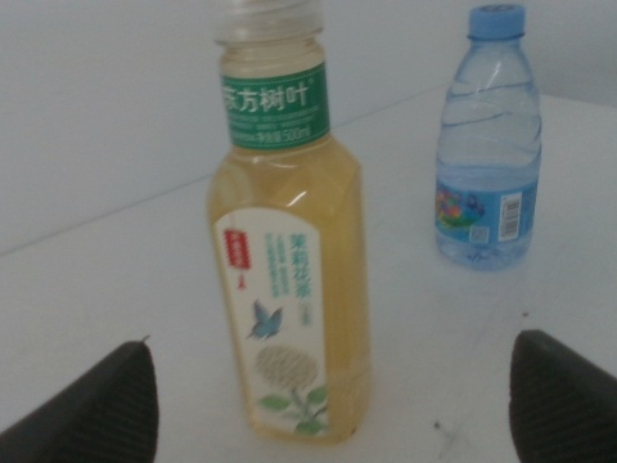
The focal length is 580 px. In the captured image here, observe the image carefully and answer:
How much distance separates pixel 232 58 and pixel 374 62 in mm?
507

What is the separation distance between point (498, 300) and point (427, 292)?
4.2 centimetres

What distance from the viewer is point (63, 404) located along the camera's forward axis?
93 millimetres

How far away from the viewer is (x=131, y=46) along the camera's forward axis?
486 millimetres

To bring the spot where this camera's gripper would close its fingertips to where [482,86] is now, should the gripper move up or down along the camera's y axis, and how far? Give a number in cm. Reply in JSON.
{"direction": "up", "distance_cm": 11.0}

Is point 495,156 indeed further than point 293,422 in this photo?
Yes

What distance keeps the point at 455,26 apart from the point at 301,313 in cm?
60.8

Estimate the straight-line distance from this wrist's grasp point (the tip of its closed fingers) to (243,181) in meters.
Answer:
0.10

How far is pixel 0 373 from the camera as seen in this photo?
13.61 inches

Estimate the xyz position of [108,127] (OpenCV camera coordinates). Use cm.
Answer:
(-17.1, -8.9, 50.0)

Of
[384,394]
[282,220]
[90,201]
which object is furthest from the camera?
[90,201]

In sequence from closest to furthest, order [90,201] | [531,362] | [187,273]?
[531,362], [187,273], [90,201]

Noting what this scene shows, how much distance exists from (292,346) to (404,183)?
0.29m

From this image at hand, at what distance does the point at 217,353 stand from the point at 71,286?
14.5 cm

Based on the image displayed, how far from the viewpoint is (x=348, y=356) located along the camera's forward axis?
0.24 meters

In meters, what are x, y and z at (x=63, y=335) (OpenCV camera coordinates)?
(-0.155, 0.066, 0.372)

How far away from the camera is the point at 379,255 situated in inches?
16.11

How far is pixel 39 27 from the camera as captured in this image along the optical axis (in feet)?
1.44

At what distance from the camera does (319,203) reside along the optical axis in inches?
7.82

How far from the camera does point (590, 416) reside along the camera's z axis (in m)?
0.09

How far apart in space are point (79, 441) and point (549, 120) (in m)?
0.58

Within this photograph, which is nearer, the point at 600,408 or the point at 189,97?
the point at 600,408

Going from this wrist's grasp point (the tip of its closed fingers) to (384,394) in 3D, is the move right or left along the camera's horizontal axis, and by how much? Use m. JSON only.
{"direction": "right", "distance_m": 0.035}

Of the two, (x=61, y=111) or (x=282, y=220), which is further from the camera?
(x=61, y=111)

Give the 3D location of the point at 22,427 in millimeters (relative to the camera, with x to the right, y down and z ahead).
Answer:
(-42, 29, 87)

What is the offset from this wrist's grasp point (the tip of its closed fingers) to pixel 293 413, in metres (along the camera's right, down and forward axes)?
(-0.011, 0.051, 0.143)

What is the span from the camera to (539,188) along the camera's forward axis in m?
0.47
